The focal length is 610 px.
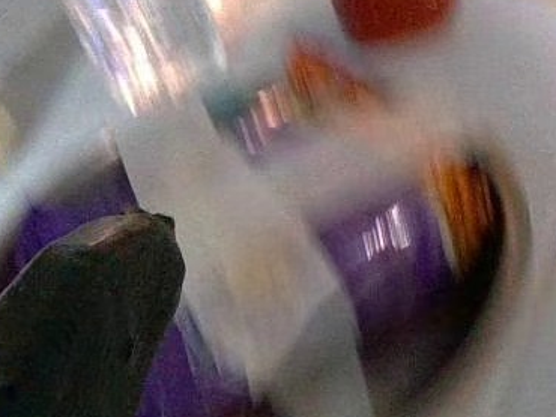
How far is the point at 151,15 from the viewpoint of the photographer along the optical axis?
0.819ft

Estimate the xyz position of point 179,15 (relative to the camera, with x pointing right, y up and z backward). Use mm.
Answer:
(-40, 80, -251)

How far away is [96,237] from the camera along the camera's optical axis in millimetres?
84

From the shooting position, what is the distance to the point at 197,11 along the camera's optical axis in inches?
9.99

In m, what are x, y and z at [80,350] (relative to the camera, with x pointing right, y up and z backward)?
(-0.022, -0.016, -0.069)

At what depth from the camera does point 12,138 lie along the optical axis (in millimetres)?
294

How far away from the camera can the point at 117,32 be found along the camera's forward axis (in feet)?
0.841

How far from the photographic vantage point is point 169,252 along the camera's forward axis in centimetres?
10.0

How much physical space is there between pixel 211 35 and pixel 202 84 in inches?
0.89

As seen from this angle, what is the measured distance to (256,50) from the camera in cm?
29.3

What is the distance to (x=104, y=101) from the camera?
0.326 metres

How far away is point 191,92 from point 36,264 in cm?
20.4

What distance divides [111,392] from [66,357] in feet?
0.043

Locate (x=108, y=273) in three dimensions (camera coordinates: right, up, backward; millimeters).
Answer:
(-21, -8, -78)

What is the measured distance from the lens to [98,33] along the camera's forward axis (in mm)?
261
